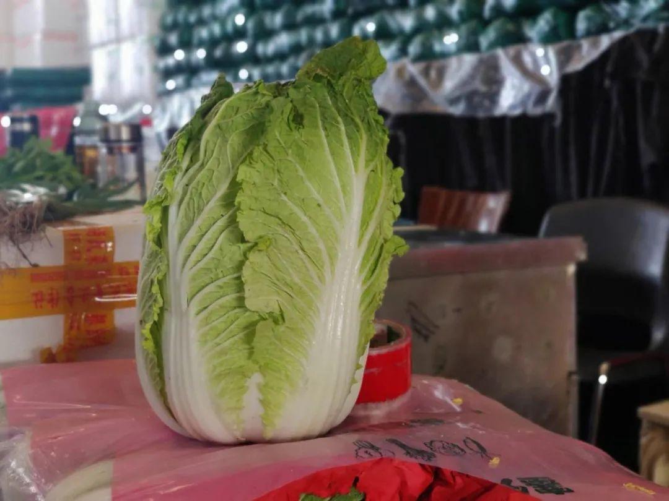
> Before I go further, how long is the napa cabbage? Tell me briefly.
About 31.9 centimeters, I think.
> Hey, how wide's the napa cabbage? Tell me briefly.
Close to 19.4 centimeters.
